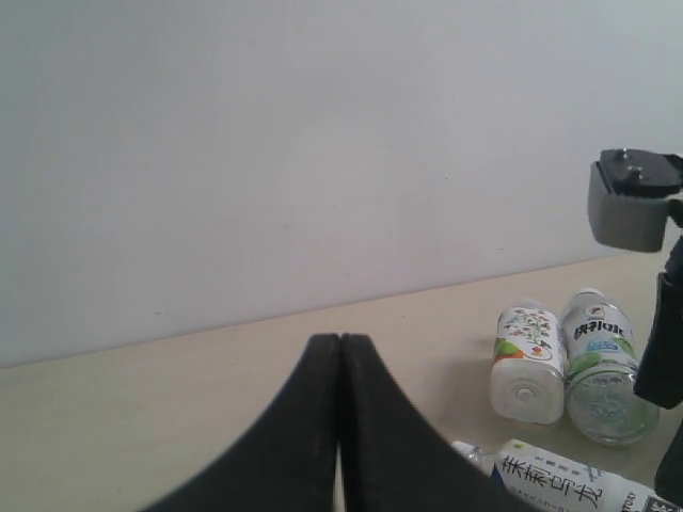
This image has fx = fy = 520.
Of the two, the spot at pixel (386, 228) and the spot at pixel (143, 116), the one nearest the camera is the spot at pixel (143, 116).
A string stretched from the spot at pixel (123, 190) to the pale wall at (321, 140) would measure 247 mm.
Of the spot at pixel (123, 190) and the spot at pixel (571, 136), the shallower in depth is the spot at pixel (123, 190).
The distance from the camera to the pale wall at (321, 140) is 671 mm.
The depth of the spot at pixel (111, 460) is 473 mm.
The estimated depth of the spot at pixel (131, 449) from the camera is 486 mm.
